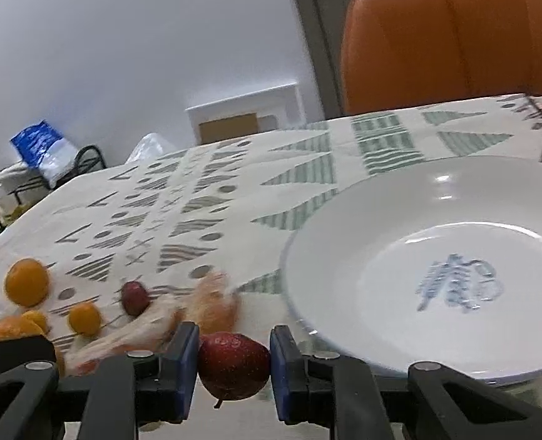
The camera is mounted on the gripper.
**is the spot at <82, 84> further away than 300 centimeters from cam
Return a boolean.**
false

**What is the true 3D distance from the spot at <82, 84> to the spot at <292, 303>? In cm, please. Answer in a sentence.**
From the spot at <82, 84> to the spot at <292, 303> it is 195.9 centimeters.

**Which of the spot at <59, 89> and the spot at <275, 317> is at the front, depth-wise? Answer in a sentence.**
Of the two, the spot at <59, 89> and the spot at <275, 317>, the one nearest the camera is the spot at <275, 317>.

**Does the spot at <431, 57> lie beyond 40 centimeters of the camera? Return a boolean.**
true

**Determine whether the spot at <457, 282> is located at a distance greater than 10 centimeters from the camera. Return a boolean.**
true

